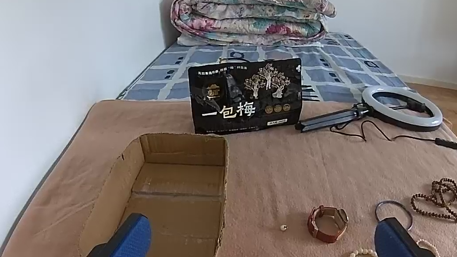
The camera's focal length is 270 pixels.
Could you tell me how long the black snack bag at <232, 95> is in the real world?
9.2 inches

